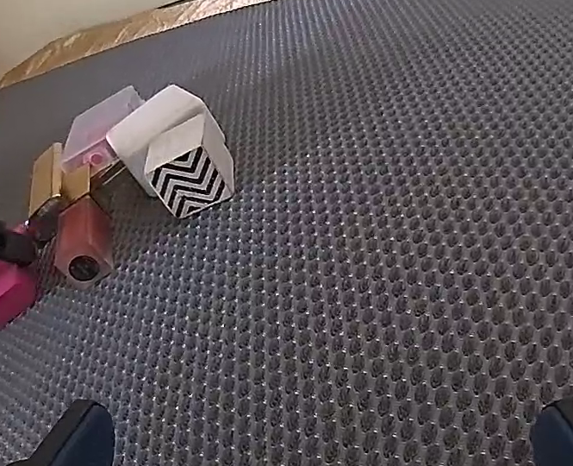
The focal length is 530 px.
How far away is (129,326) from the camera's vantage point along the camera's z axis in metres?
0.207

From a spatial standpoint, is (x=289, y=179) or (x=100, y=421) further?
(x=289, y=179)

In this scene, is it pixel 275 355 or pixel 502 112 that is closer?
pixel 275 355

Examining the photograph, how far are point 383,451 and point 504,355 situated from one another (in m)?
0.042

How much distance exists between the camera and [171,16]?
503mm

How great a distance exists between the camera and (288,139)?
25.0cm

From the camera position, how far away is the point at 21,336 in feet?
0.768

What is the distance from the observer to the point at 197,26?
447 millimetres

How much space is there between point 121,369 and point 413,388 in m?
0.112

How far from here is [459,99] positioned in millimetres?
219

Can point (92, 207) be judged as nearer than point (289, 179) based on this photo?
No

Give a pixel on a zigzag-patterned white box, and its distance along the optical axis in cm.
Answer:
[189,168], 22.4 cm

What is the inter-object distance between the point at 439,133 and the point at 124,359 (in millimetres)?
154

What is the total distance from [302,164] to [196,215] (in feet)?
0.175

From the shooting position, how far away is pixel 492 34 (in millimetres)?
246

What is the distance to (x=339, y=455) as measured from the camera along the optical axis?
5.25 inches

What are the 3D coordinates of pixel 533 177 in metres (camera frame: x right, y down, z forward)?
(0.086, -0.020, 0.171)

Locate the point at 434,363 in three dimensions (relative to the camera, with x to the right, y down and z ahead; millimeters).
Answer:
(42, 37, 144)
